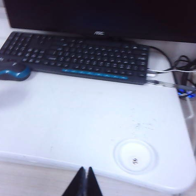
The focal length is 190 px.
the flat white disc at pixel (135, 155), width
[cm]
About 7.6 centimeters.
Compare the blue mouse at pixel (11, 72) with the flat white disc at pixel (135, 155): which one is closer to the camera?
The flat white disc.
